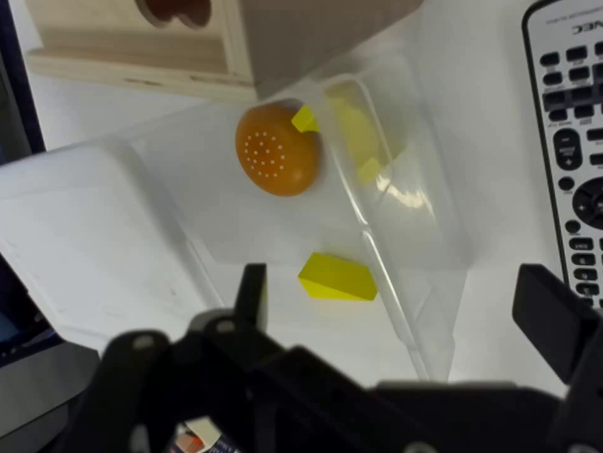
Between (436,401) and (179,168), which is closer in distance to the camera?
(436,401)

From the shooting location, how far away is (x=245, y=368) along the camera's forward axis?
9.7 centimetres

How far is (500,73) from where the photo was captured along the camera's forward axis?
0.24 metres

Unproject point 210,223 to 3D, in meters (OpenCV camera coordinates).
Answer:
(-0.091, -0.004, 0.462)

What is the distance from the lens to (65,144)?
0.54m

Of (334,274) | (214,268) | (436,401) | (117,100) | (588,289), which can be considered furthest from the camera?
(214,268)

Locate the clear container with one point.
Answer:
(422,245)

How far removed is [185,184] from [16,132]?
2.25 m

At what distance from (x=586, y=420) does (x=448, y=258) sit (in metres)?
0.25

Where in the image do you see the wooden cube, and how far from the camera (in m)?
(312,46), 0.173 m

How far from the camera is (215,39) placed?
15.5 cm

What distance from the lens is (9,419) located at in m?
1.20

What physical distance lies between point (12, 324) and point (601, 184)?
2.47 meters

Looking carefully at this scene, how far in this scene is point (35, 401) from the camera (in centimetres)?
122.8

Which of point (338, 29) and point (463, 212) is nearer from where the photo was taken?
point (338, 29)

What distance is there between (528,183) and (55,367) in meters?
1.31

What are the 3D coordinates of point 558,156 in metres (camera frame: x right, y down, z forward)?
(0.129, -0.035, 0.232)

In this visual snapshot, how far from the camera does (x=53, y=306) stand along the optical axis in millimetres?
511

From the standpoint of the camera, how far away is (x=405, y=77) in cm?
26.7
